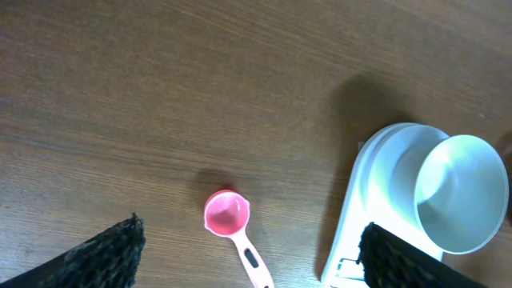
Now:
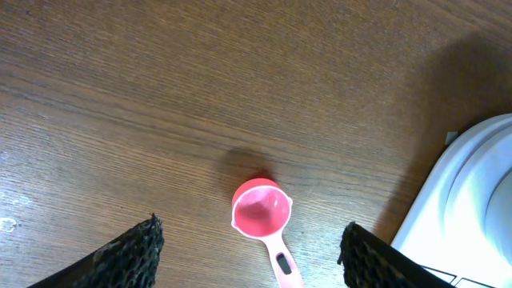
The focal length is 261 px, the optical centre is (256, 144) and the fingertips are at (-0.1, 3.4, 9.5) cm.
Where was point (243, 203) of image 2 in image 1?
[213, 212]
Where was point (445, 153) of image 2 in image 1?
[357, 157]
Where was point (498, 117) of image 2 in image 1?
[384, 128]
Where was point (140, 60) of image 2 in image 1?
[128, 113]
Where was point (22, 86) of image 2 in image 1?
[42, 139]
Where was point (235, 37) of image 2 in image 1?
[195, 92]
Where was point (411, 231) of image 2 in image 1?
[347, 221]
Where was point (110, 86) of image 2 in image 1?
[107, 132]
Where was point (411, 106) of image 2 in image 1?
[327, 126]
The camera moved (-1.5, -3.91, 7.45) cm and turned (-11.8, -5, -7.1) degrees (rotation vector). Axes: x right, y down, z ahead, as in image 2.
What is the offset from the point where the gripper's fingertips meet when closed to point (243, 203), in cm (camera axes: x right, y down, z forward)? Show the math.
Same point in image 1: (213, 212)
Lens distortion: small
Corrected for the turn = (213, 212) rotated by (11.8, 5, 7.1) degrees = (233, 152)
Shift in y = 152 - 203 = -51 px
Pixels from centre = 152 - 144 = 8 px
Depth = (focal length · move down - pixels from centre · move ahead) / shift = (261 · (-3.91) - 8 · 7.45) / (-51) = (-1020.51 - 59.6) / (-51) = -1080.11 / (-51) = 21.2 cm
Right of the camera = (x - centre x) · depth / focal length = (243 - 256) · 21.2 / 261 = -1.1 cm
Down from the camera = (y - centre y) · depth / focal length = (203 - 144) · 21.2 / 261 = 4.8 cm
Offset = (right, down, depth) - fingertips = (-1.1, 4.8, 21.2) - (-0.1, 3.4, 9.5) = (-1.0, 1.4, 11.7) cm
Between the fingers? no
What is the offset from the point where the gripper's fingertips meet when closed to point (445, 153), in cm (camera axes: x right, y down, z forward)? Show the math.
Same point in image 1: (357, 157)
Lens distortion: small
Corrected for the turn = (357, 157) rotated by (11.8, 5, 7.1) degrees = (386, 117)
Shift in x = 386 - 445 = -59 px
Pixels from centre = 386 - 256 = 130 px
Depth = (focal length · move right - pixels from centre · move ahead) / shift = (261 · (-1.5) - 130 · 7.45) / (-59) = (-391.5 - 968.5) / (-59) = -1360 / (-59) = 23.1 cm
Right of the camera ≈ 16.9 cm
Down from the camera ≈ 0.8 cm
Offset = (right, down, depth) - fingertips = (16.9, 0.8, 23.1) - (-0.1, 3.4, 9.5) = (17.0, -2.6, 13.6) cm
Between the fingers? no
